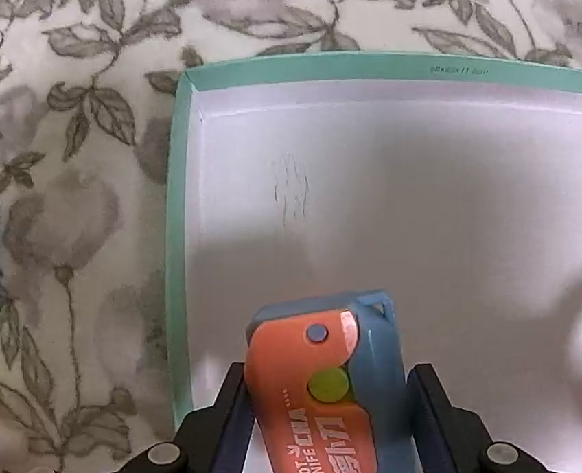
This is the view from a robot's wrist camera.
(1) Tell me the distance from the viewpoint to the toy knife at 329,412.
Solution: 95 mm
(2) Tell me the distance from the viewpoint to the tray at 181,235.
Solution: 141 mm
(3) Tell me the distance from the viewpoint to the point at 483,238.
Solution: 159 mm
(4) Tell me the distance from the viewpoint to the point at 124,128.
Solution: 181 mm
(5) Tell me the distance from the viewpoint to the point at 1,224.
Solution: 172 mm
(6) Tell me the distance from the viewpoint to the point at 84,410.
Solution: 149 mm
